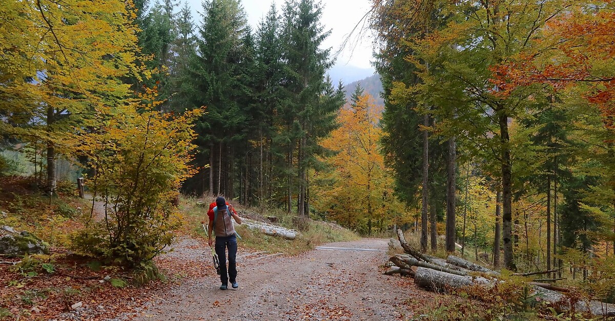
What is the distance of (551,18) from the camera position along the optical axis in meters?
5.79

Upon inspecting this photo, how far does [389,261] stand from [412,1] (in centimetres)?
715

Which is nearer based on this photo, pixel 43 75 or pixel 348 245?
pixel 43 75

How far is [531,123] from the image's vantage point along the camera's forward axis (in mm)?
14234

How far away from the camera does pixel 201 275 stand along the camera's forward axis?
259 inches

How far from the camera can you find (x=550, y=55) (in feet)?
17.5

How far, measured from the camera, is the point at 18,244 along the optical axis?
4.77 m

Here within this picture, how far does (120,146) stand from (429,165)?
40.9 ft

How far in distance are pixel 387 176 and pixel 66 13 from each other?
71.8ft

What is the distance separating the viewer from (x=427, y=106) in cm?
1075

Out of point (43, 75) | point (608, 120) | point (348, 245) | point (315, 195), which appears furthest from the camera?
point (315, 195)

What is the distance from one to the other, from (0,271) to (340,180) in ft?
72.2

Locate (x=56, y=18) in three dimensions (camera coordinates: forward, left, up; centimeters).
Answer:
(641, 565, 321)

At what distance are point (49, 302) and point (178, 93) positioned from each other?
1825cm

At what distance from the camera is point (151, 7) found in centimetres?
2123

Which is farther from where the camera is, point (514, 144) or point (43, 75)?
point (43, 75)

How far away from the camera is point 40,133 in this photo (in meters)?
8.27

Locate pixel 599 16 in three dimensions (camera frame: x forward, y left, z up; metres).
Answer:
(4.30, -4.41, 2.18)

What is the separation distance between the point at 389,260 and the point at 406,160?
668cm

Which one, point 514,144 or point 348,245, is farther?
point 348,245

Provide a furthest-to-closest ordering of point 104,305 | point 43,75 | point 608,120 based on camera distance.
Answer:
point 43,75 → point 608,120 → point 104,305

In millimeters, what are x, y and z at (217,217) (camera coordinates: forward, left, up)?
(5598, 1770, -1119)

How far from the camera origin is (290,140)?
18.9 meters
